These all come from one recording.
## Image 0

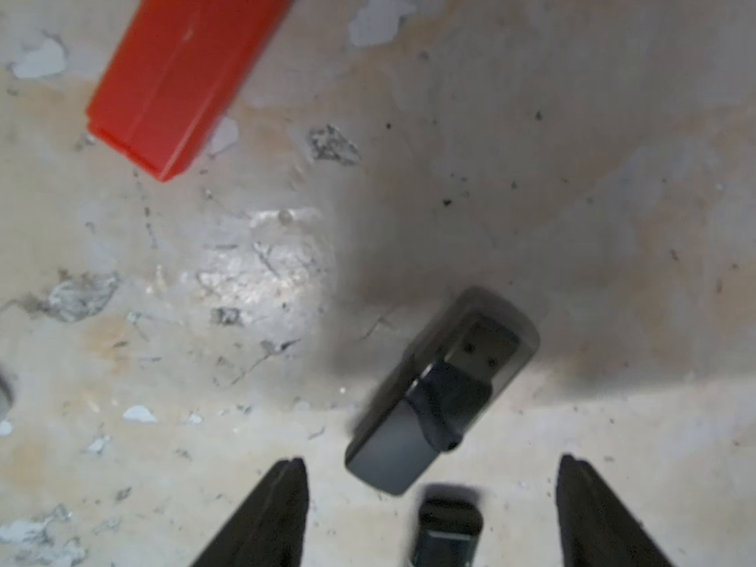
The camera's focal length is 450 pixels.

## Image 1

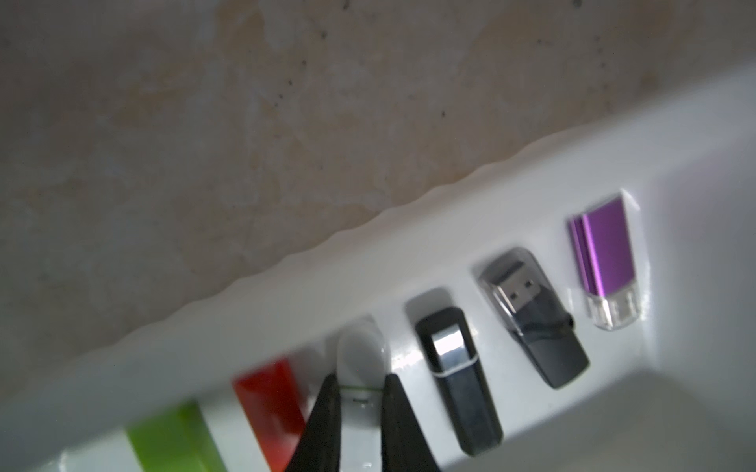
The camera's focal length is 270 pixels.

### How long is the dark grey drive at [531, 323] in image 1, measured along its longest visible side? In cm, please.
I make the dark grey drive at [531, 323] in image 1 about 5.1 cm.

